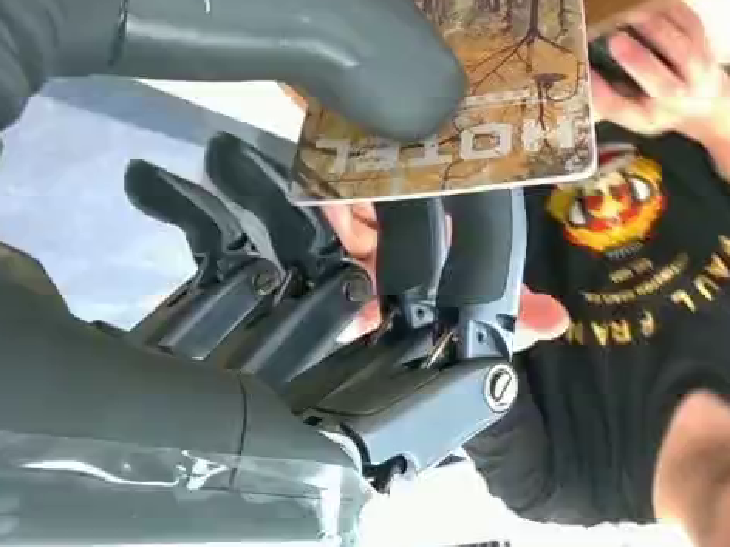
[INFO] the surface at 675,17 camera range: 39.9 cm
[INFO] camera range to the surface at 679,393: 67.8 cm
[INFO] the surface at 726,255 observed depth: 69.0 cm
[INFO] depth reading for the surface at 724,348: 66.9 cm
